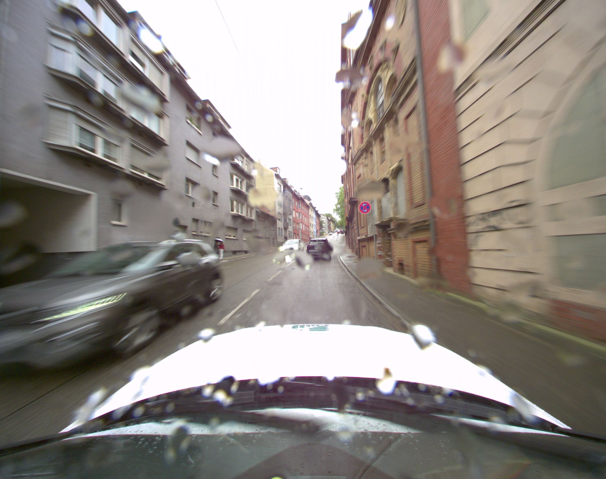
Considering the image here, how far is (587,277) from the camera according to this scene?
289 cm

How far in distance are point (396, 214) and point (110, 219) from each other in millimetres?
12571

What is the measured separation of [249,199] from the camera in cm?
2823

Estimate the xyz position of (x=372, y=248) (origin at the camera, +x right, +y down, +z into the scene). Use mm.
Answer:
(3267, 487, 11367)

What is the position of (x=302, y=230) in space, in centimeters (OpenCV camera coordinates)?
(-140, -191, 6183)

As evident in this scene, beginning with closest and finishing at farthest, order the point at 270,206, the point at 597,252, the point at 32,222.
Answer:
the point at 597,252
the point at 32,222
the point at 270,206

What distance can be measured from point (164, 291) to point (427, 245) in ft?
21.1

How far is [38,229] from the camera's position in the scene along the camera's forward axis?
9.62 meters

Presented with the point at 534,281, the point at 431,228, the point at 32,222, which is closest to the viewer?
the point at 534,281

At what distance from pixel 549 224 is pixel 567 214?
0.87ft

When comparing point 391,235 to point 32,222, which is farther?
point 32,222

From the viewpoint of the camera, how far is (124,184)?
11169mm

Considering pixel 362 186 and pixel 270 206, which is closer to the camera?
pixel 362 186

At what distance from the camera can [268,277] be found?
31.1 ft

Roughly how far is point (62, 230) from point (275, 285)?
969 cm

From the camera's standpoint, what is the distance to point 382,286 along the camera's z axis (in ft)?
21.7

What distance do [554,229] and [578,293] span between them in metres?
0.88

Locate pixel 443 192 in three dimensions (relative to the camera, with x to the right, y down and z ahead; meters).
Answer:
(3.37, -1.11, 5.63)

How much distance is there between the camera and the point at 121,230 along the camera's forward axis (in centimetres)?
1092

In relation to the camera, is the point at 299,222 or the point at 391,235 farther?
the point at 299,222

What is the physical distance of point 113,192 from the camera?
10547 mm

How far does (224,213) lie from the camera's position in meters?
22.1

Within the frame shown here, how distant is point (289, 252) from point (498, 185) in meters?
19.3
